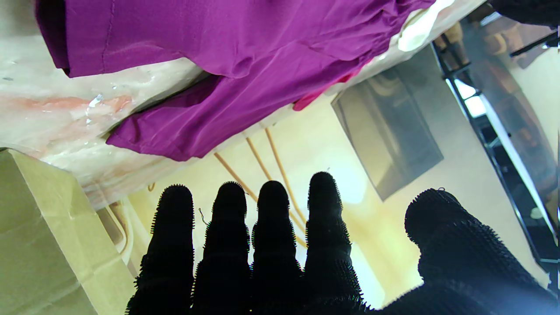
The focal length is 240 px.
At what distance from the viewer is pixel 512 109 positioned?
1322 mm

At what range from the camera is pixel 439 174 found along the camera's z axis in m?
0.889

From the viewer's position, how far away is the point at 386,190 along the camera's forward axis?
2.634 ft

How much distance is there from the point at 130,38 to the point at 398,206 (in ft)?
2.872

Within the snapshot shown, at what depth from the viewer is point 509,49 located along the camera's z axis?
1.414 meters

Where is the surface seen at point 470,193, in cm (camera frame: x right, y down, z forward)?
(75.1, 12.8, 92.0)

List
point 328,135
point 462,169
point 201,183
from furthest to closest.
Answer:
1. point 462,169
2. point 328,135
3. point 201,183

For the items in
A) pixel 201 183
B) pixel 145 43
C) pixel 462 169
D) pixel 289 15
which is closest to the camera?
pixel 145 43

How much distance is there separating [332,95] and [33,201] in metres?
0.734

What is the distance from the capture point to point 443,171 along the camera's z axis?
89.8 centimetres

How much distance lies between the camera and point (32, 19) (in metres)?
0.104

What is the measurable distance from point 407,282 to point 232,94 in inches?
30.77

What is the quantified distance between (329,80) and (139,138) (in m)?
0.321

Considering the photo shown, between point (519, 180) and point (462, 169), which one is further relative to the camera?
point (519, 180)

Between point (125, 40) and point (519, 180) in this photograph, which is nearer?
point (125, 40)

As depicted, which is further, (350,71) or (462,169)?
(462,169)

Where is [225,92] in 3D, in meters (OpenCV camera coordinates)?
(-0.060, -0.080, 0.283)

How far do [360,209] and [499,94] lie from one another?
1255 millimetres

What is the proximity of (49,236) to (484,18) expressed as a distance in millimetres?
2070

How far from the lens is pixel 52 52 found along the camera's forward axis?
9.6 cm

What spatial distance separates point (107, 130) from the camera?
22.5 centimetres

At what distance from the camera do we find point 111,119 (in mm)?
212

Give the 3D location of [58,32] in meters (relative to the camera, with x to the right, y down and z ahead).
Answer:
(-0.086, -0.050, 0.092)
